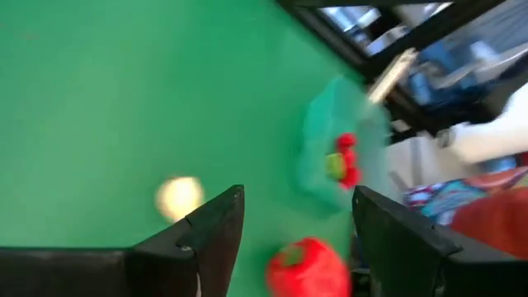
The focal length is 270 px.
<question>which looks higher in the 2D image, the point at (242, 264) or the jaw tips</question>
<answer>The jaw tips</answer>
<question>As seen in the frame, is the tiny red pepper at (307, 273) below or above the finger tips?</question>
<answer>Below</answer>
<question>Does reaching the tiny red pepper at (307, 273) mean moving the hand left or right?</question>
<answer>Right</answer>
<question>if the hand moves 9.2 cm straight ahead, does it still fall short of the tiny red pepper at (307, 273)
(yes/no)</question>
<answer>Yes</answer>
